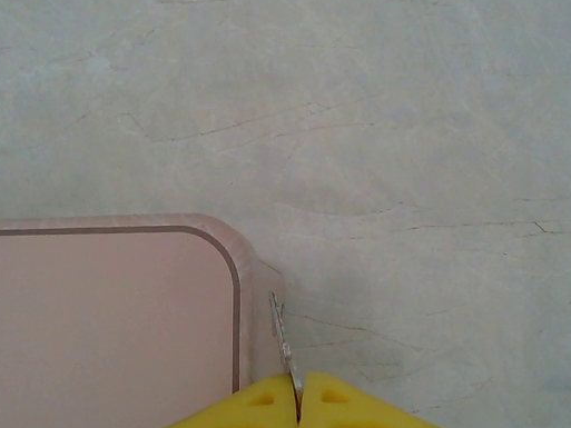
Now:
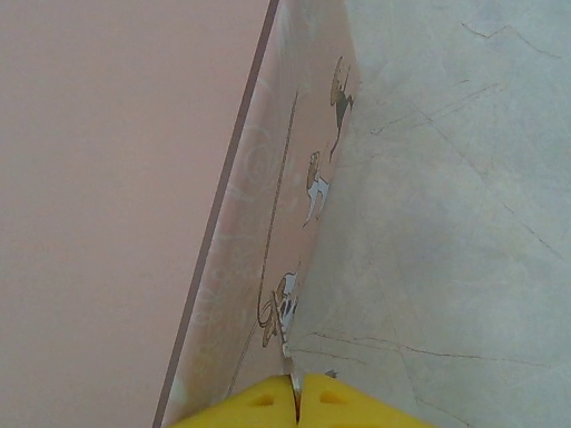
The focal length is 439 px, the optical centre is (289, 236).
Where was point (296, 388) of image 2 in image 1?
on the gripper
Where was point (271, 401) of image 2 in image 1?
on the gripper
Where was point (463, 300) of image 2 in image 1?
out of view
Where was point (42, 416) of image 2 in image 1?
out of view
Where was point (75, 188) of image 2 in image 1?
out of view
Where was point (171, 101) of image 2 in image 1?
out of view
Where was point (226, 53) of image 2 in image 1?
out of view
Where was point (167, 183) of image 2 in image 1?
out of view
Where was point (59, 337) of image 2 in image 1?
out of view
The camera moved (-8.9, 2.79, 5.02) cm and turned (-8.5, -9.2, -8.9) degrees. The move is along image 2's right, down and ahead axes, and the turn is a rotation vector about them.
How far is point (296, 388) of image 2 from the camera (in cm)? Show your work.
Match in image 1: it moves with the camera, so can't triangulate
Estimated depth ≈ 8.4 cm
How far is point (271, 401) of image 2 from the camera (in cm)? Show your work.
Match in image 1: it moves with the camera, so can't triangulate
Estimated depth ≈ 8.0 cm
